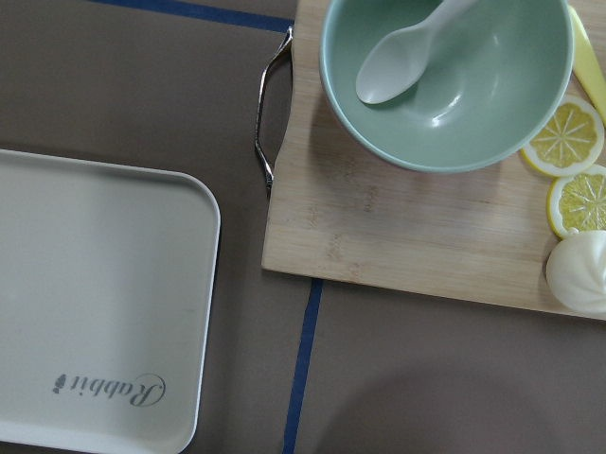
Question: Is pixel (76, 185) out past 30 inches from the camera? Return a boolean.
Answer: false

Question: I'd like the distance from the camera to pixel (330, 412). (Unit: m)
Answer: 0.342 metres

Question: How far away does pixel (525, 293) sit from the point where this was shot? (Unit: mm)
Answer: 323 millimetres

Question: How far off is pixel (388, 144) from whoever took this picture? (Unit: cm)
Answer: 26.7 centimetres

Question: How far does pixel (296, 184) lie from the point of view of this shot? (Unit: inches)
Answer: 12.5 inches

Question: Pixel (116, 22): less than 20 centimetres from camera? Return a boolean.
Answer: false

